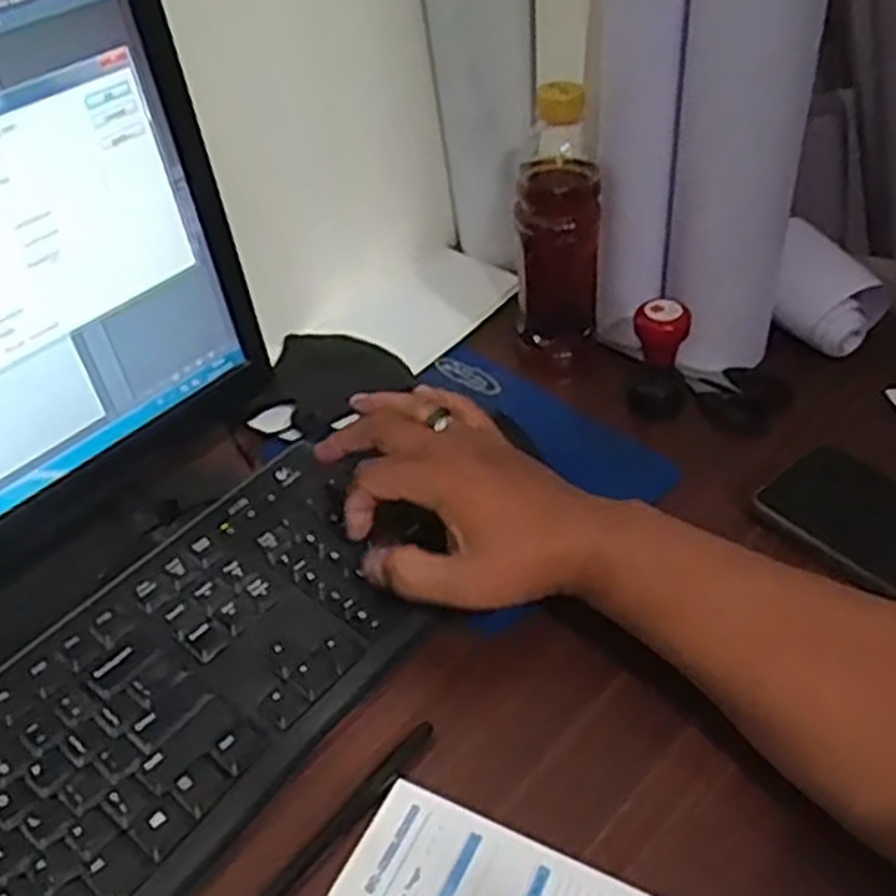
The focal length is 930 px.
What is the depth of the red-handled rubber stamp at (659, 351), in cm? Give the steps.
Edge pixels: (664, 297), (654, 420)
True size ≈ 7.9 cm
Size in the image = √((664 - 654)² + (420 - 297)²) = 123 px
Distance from the camera = focal length × true size / size in the image = 930 × 7.9 / 123 = 59.7 cm
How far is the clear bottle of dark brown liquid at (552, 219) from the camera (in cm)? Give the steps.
Edge pixels: (557, 82), (557, 357)
True size ≈ 18.4 cm
Size in the image = 357 - 82 = 275 px
Distance from the camera = focal length × true size / size in the image = 930 × 18.4 / 275 = 62.2 cm
